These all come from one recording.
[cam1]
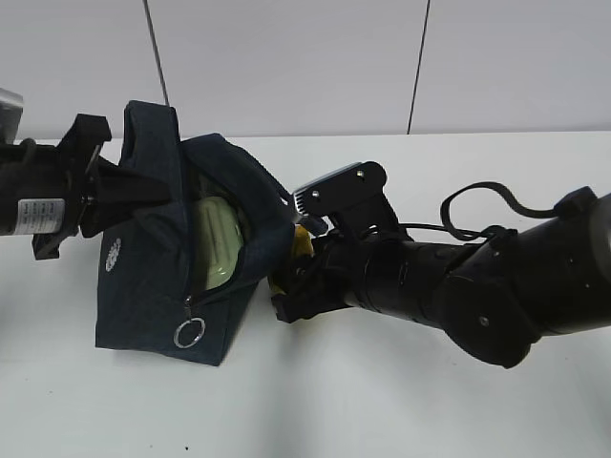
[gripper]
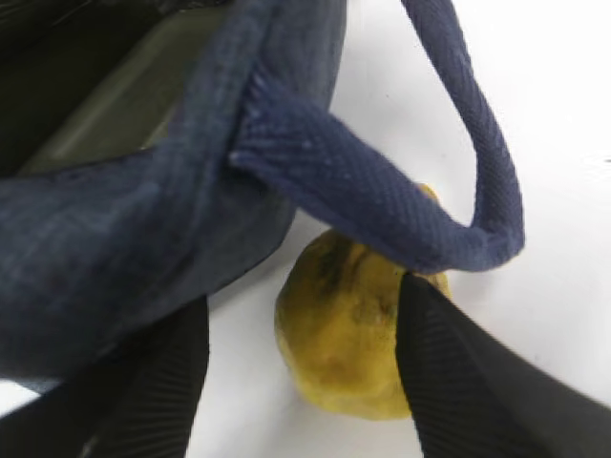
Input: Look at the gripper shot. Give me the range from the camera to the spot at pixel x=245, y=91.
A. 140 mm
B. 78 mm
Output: B.
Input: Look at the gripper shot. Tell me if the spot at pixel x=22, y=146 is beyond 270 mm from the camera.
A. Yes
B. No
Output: B.
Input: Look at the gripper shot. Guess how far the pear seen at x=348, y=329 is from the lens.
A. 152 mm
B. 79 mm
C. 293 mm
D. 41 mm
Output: A.
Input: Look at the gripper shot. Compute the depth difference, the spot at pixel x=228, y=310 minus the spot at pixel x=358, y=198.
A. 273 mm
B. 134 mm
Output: B.
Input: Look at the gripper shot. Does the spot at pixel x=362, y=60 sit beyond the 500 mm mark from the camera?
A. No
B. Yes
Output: A.
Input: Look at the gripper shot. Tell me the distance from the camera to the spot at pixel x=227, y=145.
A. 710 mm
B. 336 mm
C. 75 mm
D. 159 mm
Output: C.
